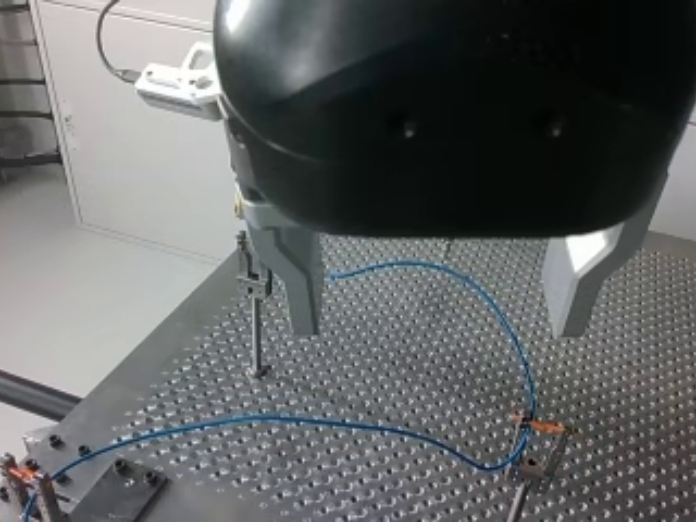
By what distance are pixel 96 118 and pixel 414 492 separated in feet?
5.381

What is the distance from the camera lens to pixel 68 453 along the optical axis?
0.598m

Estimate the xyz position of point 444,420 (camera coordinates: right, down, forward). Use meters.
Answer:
(0.097, 0.160, 0.655)

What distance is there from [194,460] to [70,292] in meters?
1.458

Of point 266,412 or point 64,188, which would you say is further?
point 64,188

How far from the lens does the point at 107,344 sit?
174.4 cm

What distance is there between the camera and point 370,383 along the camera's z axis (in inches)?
27.24

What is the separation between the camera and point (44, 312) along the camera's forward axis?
183.9 centimetres

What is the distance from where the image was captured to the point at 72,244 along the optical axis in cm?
210.1

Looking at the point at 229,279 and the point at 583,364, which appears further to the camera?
the point at 229,279

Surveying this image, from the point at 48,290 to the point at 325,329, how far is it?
141.1 cm

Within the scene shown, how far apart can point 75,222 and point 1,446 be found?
0.908m

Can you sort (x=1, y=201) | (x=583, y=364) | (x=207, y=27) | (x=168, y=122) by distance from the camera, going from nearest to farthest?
1. (x=583, y=364)
2. (x=207, y=27)
3. (x=168, y=122)
4. (x=1, y=201)

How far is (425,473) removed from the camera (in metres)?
0.600

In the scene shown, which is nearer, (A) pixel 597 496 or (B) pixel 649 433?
(A) pixel 597 496

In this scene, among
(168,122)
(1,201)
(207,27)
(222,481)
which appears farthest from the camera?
(1,201)

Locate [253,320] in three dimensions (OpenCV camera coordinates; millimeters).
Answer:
(-93, 59, 658)

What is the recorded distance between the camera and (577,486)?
596 mm

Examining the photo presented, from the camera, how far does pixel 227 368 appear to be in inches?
27.52

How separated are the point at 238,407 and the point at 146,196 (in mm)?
1463

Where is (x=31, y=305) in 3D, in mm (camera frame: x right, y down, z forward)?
(-858, 122, 1854)

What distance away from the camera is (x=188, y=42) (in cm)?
167.8

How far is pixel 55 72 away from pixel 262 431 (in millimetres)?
1585
